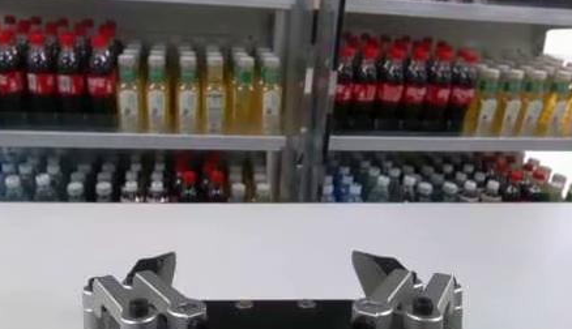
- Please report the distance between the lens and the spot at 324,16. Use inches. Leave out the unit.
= 38.0
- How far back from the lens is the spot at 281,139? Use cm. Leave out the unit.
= 112.6
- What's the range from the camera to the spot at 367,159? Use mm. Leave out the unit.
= 1433
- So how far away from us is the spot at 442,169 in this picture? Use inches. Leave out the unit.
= 57.6
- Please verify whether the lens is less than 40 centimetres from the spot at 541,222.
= No.
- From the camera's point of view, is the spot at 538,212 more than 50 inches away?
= No.
